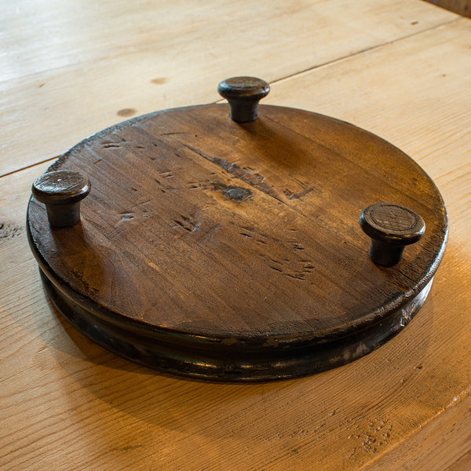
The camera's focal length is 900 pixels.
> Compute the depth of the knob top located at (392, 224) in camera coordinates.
58.0 centimetres
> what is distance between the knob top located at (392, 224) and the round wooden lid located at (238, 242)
10.9 centimetres
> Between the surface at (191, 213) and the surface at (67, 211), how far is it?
8.9 centimetres
